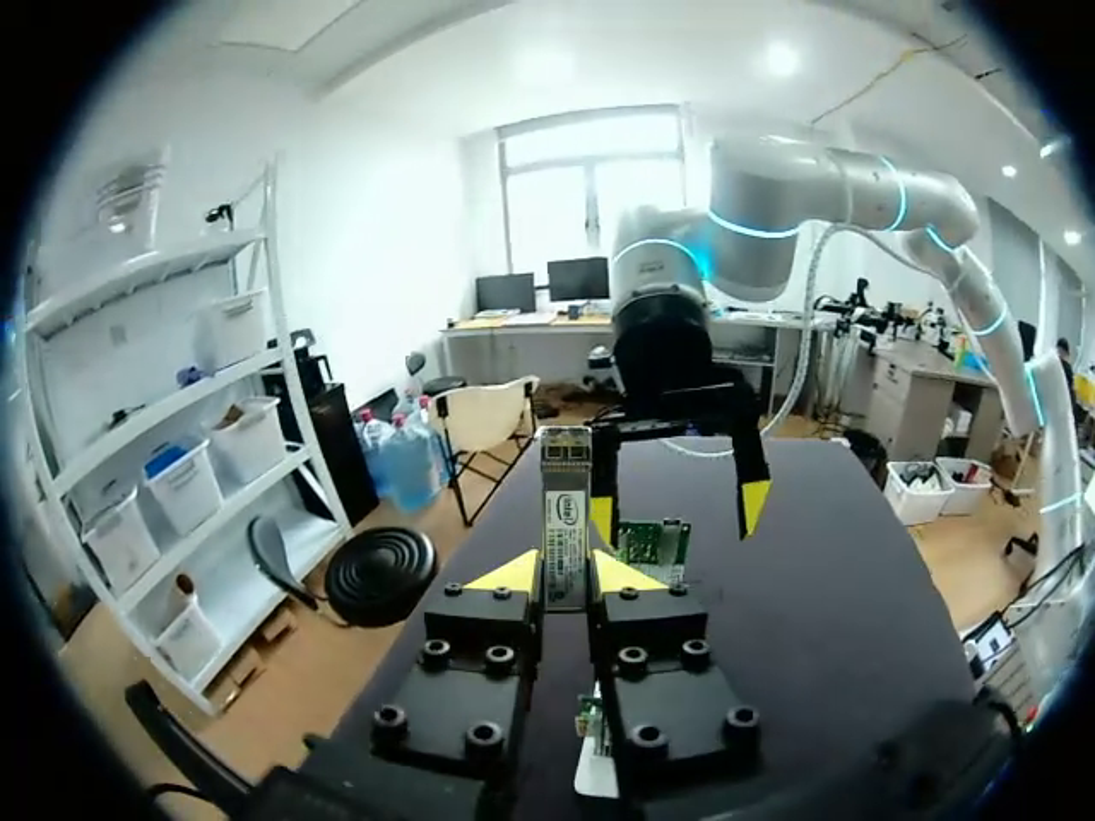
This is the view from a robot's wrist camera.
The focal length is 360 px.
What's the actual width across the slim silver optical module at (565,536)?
1.3 centimetres

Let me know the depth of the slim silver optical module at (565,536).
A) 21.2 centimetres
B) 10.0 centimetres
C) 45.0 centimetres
B

